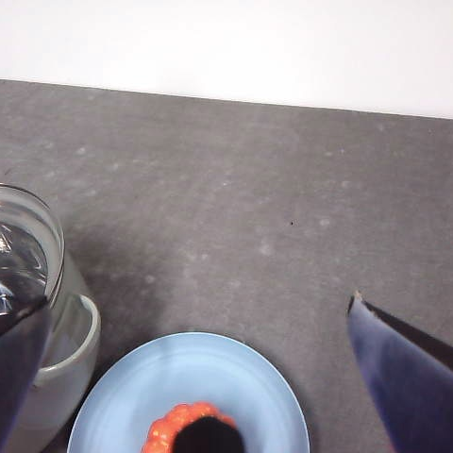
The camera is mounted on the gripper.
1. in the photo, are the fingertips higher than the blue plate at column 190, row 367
Yes.
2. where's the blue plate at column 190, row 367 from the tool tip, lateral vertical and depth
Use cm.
1.0 centimetres left, 21.1 centimetres down and 22.6 centimetres forward, gripper frame.
